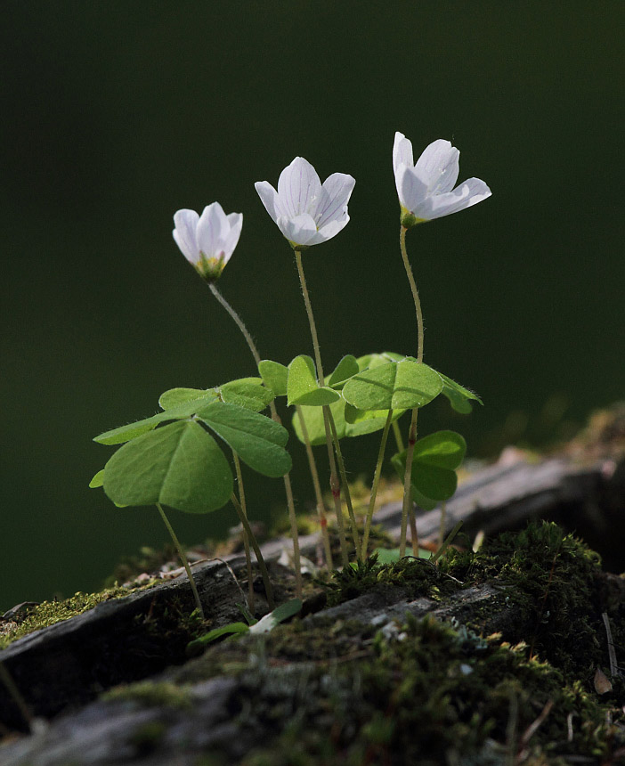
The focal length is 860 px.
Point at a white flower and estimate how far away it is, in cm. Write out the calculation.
Pixel: (307, 203)
Endpoints: (255, 189), (348, 215)
Size in the image = sqrt((348 - 255)^2 + (215 - 189)^2) = 97 px
True size ≈ 1.9 cm
Distance from the camera = focal length * true size / size in the image = 860 * 1.9 / 97 = 16.8 cm
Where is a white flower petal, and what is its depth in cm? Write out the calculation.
Pixel: (455, 199)
Endpoints: (417, 215), (487, 186)
Size in the image = sqrt((487 - 417)^2 + (215 - 186)^2) = 76 px
True size ≈ 1.4 cm
Distance from the camera = focal length * true size / size in the image = 860 * 1.4 / 76 = 15.8 cm
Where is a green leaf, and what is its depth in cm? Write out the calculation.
Pixel: (170, 469)
Endpoints: (104, 470), (230, 469)
Size in the image = sqrt((230 - 104)^2 + (470 - 469)^2) = 126 px
True size ≈ 2.1 cm
Distance from the camera = focal length * true size / size in the image = 860 * 2.1 / 126 = 14.3 cm
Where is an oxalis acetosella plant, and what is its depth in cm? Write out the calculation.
Pixel: (304, 382)
Endpoints: (190, 585), (440, 140)
Size in the image = sqrt((440 - 190)^2 + (585 - 140)^2) = 510 px
True size ≈ 9.7 cm
Distance from the camera = focal length * true size / size in the image = 860 * 9.7 / 510 = 16.4 cm
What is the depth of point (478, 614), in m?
0.151
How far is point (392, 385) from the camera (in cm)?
15.7
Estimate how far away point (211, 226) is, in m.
0.164
